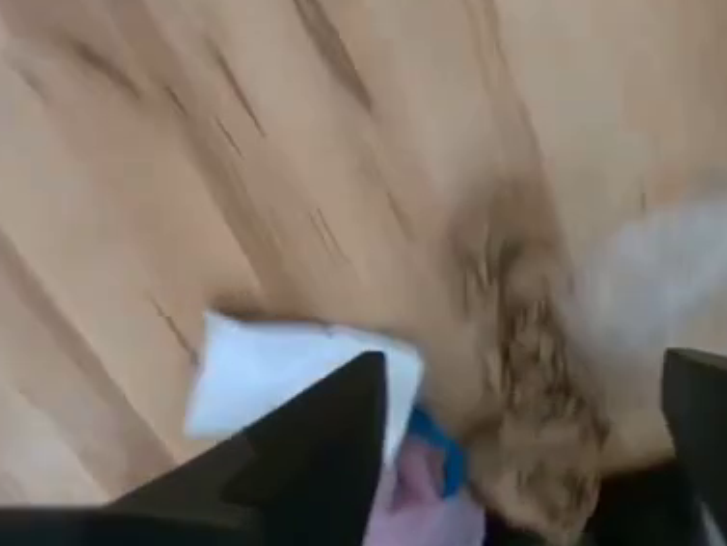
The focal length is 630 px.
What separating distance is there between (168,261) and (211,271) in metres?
0.018

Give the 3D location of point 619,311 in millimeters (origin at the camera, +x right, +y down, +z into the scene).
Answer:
(126, 19, 292)

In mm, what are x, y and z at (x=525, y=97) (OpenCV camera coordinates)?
(67, -72, 248)

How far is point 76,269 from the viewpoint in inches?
11.86

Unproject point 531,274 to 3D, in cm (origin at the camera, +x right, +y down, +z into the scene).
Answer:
(7.9, 0.1, 28.6)

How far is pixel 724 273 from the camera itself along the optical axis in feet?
0.914

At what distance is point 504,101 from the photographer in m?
0.249

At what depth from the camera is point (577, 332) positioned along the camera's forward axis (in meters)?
0.300

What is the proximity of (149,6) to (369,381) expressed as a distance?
204mm

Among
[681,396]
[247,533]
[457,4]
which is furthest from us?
[457,4]

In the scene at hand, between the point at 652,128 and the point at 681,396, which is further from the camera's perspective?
the point at 652,128

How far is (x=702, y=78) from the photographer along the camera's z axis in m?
0.238

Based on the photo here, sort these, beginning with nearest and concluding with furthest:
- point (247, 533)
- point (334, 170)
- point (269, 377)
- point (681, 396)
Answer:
point (247, 533), point (681, 396), point (334, 170), point (269, 377)

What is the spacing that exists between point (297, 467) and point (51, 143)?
244mm

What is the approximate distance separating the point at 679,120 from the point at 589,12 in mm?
61

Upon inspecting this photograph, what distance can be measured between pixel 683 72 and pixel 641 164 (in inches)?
1.64

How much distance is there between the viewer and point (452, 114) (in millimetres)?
254

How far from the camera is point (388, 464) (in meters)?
0.293

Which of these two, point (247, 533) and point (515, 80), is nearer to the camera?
point (247, 533)

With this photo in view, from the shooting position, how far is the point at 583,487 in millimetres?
292

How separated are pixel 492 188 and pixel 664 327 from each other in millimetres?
117

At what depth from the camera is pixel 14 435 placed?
352mm

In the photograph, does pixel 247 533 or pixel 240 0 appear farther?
pixel 240 0
